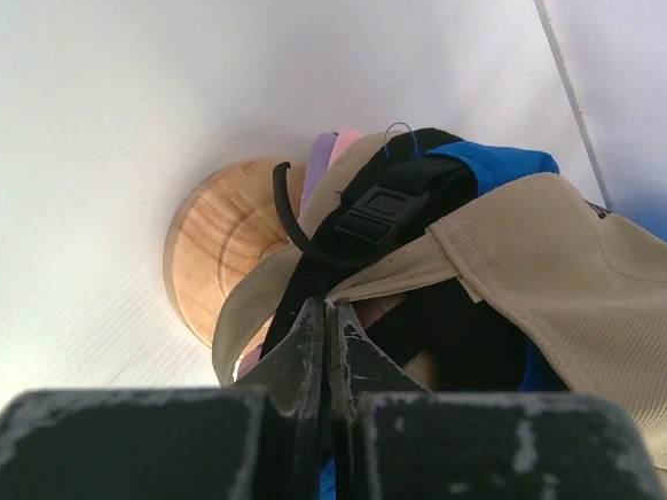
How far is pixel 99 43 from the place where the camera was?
263mm

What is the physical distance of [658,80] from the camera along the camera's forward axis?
1.604 feet

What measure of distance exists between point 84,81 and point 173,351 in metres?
0.187

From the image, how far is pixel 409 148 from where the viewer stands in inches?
7.27

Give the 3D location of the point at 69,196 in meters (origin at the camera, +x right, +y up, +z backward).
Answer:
(-0.160, 0.032, -0.269)

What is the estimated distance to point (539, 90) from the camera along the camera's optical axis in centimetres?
51.3

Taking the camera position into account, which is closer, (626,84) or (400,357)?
(400,357)

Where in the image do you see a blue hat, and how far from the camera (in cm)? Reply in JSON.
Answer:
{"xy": [494, 164], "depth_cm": 17.9}

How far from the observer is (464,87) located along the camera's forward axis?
17.44 inches

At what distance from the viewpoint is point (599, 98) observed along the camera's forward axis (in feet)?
1.807

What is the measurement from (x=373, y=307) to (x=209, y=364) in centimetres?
23.2

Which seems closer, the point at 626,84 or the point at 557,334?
the point at 557,334

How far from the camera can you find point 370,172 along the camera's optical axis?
17.4 cm

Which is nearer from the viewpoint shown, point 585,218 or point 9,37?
point 585,218

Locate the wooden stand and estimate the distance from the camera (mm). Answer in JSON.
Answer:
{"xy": [219, 248], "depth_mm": 307}

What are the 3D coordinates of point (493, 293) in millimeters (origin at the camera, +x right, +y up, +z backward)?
(52, -14, -144)

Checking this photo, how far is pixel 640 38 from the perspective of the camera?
46.5 centimetres

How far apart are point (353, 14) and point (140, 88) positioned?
18.0 centimetres

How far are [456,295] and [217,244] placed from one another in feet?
0.656

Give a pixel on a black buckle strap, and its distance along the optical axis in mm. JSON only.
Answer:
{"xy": [383, 208], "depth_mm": 159}
